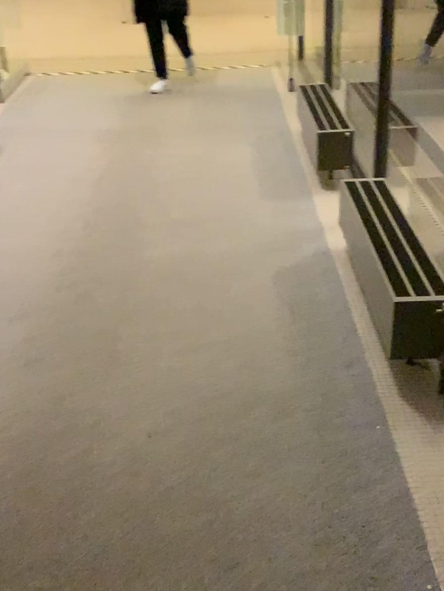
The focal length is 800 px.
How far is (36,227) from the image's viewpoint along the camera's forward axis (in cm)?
395

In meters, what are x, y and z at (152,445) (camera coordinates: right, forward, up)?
(-0.20, 2.32, -0.43)

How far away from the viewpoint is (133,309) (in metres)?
3.11

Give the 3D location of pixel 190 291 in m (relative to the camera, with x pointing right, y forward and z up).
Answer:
(-0.13, 3.23, 0.02)

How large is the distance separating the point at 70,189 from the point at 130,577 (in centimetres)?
289

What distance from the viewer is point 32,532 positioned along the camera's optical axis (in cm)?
202

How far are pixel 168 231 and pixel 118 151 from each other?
4.45ft

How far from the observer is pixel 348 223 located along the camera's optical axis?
118 inches

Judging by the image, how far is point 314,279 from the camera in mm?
3248

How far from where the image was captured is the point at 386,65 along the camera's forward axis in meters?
3.62

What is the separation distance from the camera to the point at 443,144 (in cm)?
457

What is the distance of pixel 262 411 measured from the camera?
244 cm

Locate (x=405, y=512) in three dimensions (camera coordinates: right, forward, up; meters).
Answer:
(0.46, 2.00, -0.55)

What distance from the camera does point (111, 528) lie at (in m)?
2.02

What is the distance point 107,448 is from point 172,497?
0.30 m

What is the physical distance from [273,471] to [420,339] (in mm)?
653
